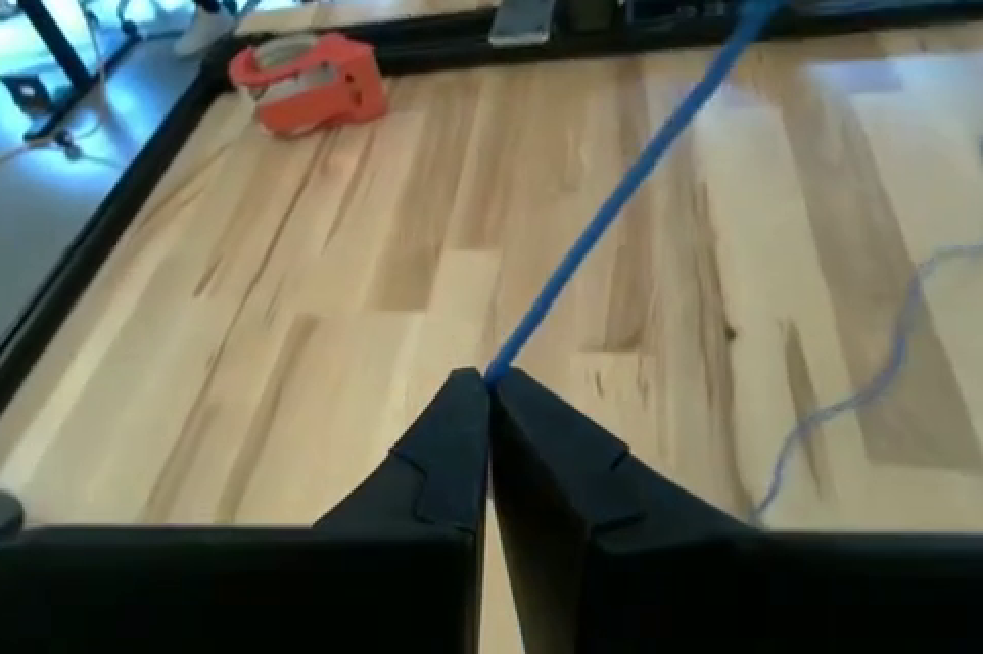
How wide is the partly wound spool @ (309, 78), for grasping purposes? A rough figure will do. Maybe 0.11 m.
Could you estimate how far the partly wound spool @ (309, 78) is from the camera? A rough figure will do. 0.54 m from the camera.
